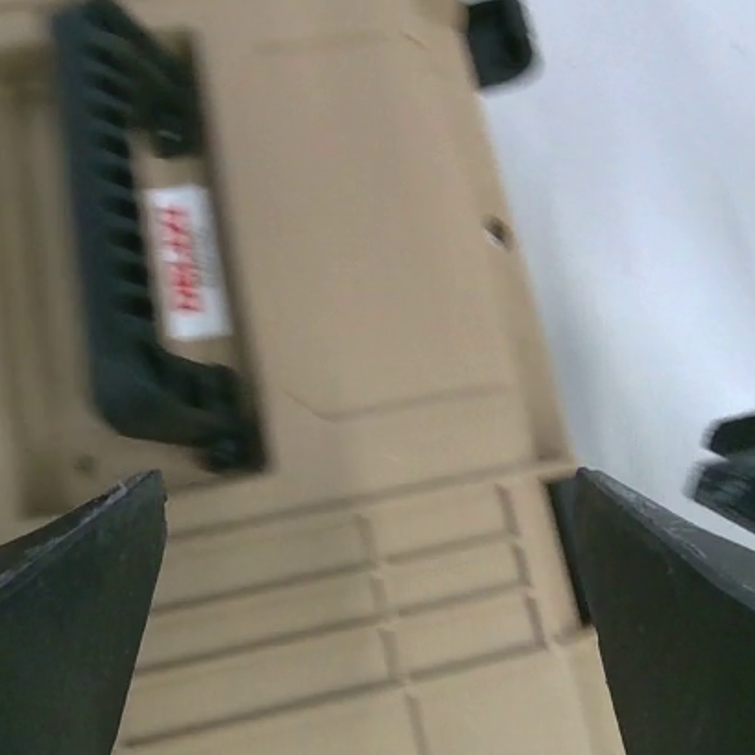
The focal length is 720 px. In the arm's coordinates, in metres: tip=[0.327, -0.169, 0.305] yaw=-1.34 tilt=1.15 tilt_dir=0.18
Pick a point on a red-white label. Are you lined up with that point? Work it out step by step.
Red-white label: at (187, 263)
Going straight down, the gripper lands at: (343, 528)
Gap right in the image ≈ -0.058 m
Gap up in the image ≈ 0.101 m
Image right, in the arm's axes = (cos(yaw), sin(yaw)) = (cos(-1.34), sin(-1.34)) = (0.229, -0.973)
Image up, in the arm's axes = (-sin(yaw), cos(yaw)) = (0.973, 0.229)
Move = gap right × image right + gap up × image up = -0.058 × (0.229, -0.973) + 0.101 × (0.973, 0.229) = (0.085, 0.080) m
Target = tip + move = (0.327, -0.169) + (0.085, 0.080) = (0.412, -0.089) m
Distance to move = √(0.085² + 0.080²) = 0.117 m
Lined up (within 0.02 m)? 0.117 ≥ 0.02, so no
